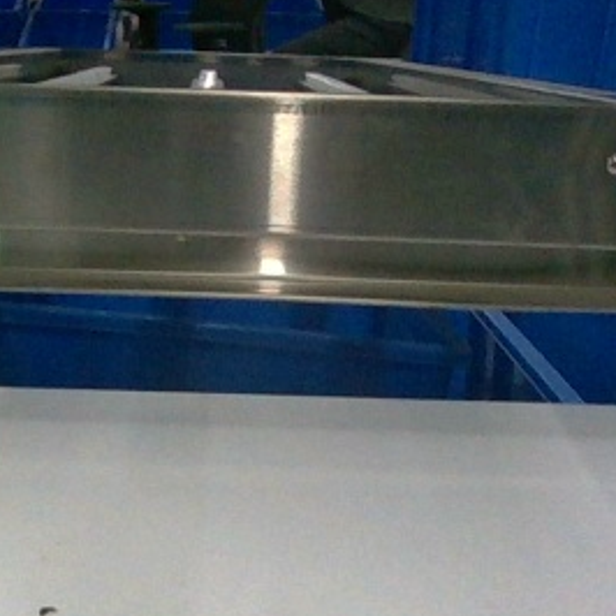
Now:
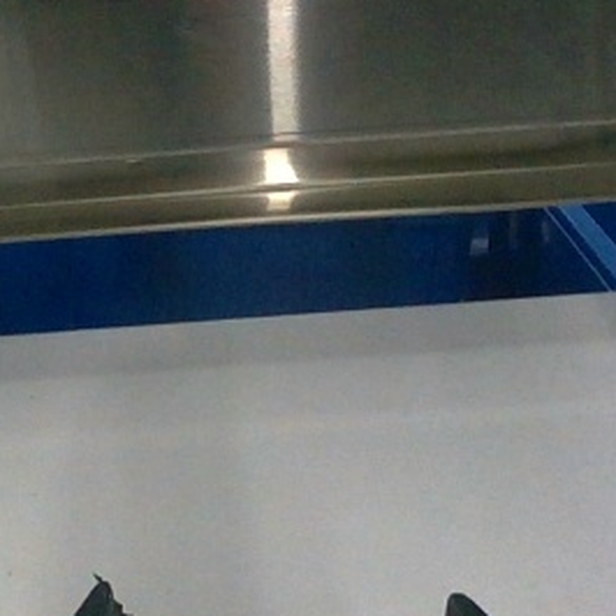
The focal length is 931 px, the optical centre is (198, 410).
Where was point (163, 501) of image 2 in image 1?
[177, 517]
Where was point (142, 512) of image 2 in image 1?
[158, 524]
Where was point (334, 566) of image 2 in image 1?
[322, 576]
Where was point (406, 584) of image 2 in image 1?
[382, 594]
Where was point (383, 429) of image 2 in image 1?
[369, 483]
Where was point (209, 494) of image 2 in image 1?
[217, 516]
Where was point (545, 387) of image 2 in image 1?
[508, 466]
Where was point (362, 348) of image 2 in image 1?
[354, 424]
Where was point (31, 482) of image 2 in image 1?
[63, 494]
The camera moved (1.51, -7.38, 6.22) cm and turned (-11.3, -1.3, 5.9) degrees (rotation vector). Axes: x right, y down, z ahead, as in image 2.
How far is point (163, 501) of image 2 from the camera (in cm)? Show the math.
In image 1: (177, 517)
Lens distortion: small
With the camera's turn undone = (177, 517) rotated by (11.3, 1.3, -5.9) degrees = (200, 334)
Parallax in y = 334 − 501 = -167 px
Pixels from centre = 334 − 410 = -76 px
Depth = (focal length × move down − pixels from centre × move ahead) / parallax = (931 × (-7.38) − (-76) × 6.22) / (-167) = (-6870.78 − (-472.72)) / (-167) = -6398.06 / (-167) = 38.3 cm
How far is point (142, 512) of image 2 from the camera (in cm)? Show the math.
In image 1: (158, 524)
Lens distortion: small
With the camera's turn undone = (158, 524) rotated by (11.3, 1.3, -5.9) degrees = (182, 342)
Parallax in y = 342 − 512 = -170 px
Pixels from centre = 342 − 410 = -68 px
Depth = (focal length × move down − pixels from centre × move ahead) / parallax = (931 × (-7.38) − (-68) × 6.22) / (-170) = (-6870.78 − (-422.96)) / (-170) = -6447.82 / (-170) = 37.9 cm
